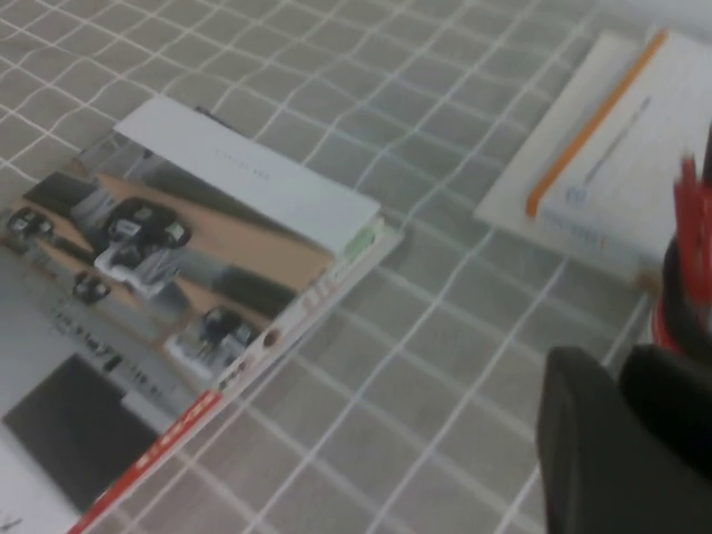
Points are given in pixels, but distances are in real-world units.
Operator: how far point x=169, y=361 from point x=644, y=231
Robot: Close to 27.5 cm.
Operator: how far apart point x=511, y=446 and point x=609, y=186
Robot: I get 16.8 cm.
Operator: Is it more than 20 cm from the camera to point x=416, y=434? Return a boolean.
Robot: True
